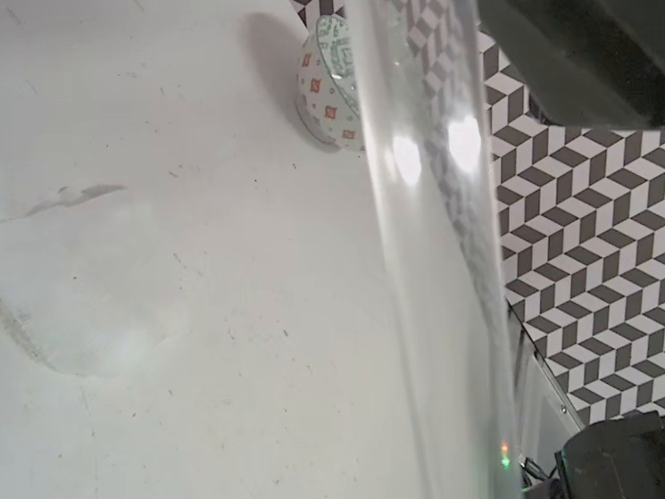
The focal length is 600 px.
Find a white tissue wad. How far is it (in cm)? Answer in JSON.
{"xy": [77, 291], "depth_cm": 25.5}
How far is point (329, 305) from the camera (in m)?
0.405
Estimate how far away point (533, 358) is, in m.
0.648
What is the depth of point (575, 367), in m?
0.666
